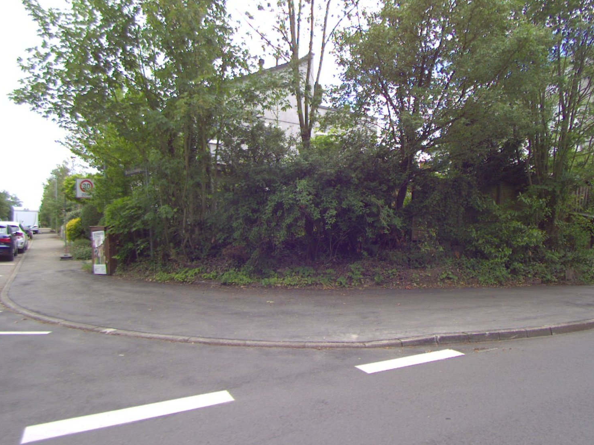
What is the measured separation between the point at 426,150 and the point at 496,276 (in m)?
3.95

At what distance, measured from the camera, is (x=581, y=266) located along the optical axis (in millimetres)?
11532

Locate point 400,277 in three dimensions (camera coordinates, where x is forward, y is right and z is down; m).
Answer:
(9.79, 2.56, 1.30)

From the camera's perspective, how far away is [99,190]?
11.9m

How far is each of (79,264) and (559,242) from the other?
49.4 feet

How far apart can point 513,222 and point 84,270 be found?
12.4m

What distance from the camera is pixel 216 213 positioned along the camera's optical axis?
10086 mm

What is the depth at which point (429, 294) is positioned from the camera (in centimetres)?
841

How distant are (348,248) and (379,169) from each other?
219 centimetres

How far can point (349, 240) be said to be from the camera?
35.4 ft

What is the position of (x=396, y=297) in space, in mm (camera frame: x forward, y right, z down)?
(8000, 2019, 1469)

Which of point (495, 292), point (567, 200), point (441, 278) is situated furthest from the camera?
point (567, 200)

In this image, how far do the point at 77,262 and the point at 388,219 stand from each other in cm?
1105

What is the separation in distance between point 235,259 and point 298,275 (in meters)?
1.63

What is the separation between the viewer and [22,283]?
9.56 metres

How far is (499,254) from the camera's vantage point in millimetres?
10908

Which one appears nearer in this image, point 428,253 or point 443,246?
point 428,253

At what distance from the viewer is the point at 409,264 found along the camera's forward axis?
10379 millimetres

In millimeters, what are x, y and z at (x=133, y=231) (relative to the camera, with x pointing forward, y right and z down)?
(11607, -4749, 246)

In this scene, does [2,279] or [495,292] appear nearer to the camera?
[495,292]

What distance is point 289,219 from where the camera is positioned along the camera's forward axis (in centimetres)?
880

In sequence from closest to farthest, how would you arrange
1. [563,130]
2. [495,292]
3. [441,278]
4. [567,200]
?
[495,292], [441,278], [563,130], [567,200]
